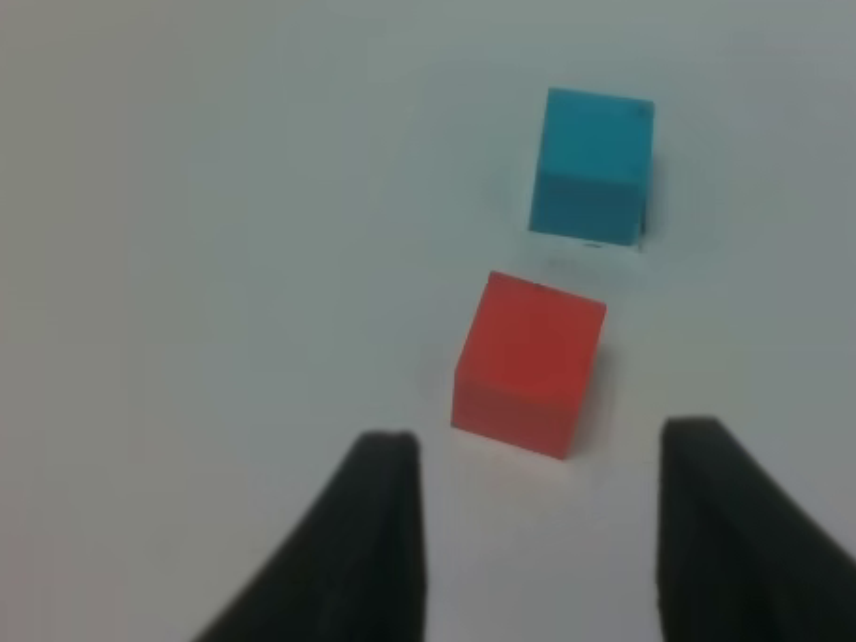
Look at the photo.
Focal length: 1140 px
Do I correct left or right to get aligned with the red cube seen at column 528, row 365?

I'm going with right.

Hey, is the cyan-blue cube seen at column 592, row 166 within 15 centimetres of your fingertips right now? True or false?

false

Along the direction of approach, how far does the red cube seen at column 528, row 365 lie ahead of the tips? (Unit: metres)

Around 0.214 metres forward.

